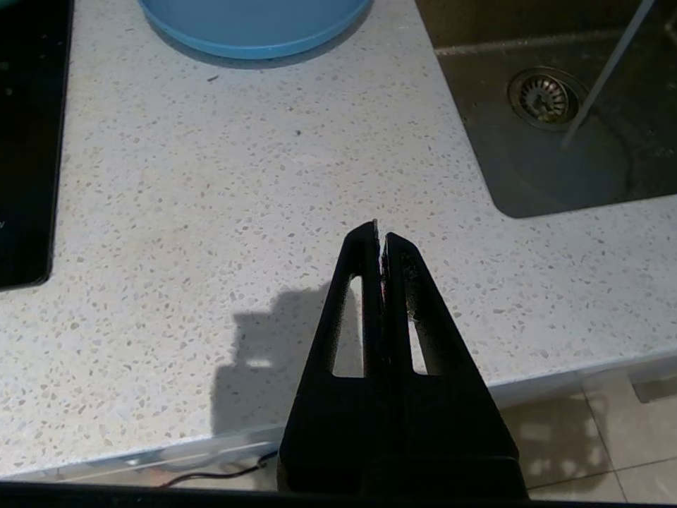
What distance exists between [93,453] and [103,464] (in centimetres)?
1.1

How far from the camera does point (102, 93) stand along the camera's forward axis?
0.346 meters

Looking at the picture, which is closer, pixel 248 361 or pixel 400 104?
pixel 248 361

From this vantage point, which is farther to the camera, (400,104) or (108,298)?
(400,104)

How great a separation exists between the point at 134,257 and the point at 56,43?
0.699 feet

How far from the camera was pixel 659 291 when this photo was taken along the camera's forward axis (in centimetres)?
29.0

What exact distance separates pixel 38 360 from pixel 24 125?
18.1cm

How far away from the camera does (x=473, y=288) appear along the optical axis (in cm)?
28.6

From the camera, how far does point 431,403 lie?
7.9 cm

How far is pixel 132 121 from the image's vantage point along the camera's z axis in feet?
1.103

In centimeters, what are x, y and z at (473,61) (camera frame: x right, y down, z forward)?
(19.9, -28.5, 68.3)

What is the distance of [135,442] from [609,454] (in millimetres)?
1135

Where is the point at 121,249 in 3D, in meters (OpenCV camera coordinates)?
(-0.140, -0.003, 0.292)

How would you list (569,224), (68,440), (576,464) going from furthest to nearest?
(576,464) → (569,224) → (68,440)

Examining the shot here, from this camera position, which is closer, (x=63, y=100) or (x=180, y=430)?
(x=180, y=430)

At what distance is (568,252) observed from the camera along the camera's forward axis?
300 mm

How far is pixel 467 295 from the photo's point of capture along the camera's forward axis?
0.932 feet

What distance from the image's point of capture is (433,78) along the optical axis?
36.7cm

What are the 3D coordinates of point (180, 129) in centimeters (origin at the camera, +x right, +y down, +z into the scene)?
(-11.6, -9.1, 33.4)

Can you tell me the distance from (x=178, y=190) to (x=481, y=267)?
207 mm

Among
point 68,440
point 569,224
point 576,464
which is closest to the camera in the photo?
point 68,440

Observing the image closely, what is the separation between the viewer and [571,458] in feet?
3.379

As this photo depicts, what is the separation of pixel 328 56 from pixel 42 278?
26.5cm
